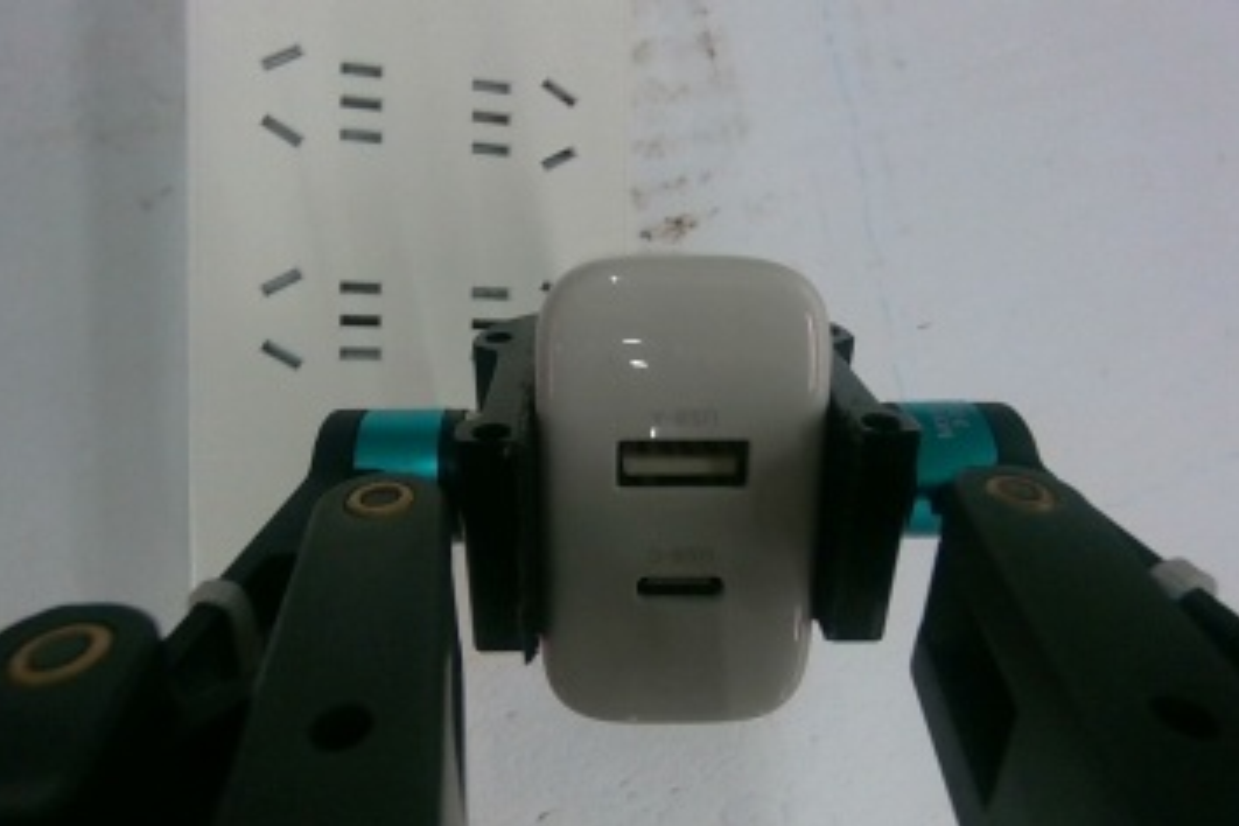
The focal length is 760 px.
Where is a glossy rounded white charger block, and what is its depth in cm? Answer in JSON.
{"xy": [684, 495], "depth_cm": 8.8}
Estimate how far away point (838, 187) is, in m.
0.214
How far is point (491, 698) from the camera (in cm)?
18.7
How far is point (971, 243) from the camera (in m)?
0.229
